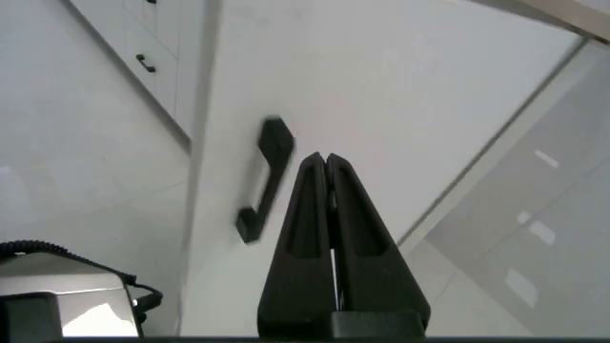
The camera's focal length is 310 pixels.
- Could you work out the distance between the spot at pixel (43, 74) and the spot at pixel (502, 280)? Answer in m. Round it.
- My estimate is 1.86 meters.
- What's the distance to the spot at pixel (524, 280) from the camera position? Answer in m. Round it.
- It's 1.00 meters away.
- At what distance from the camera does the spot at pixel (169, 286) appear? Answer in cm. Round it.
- 74 centimeters, roughly.
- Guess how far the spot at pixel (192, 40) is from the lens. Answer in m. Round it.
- Roughly 0.91 meters from the viewpoint.
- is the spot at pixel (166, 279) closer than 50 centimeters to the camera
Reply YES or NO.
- NO
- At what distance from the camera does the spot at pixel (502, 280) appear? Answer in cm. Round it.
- 105 centimeters, roughly.
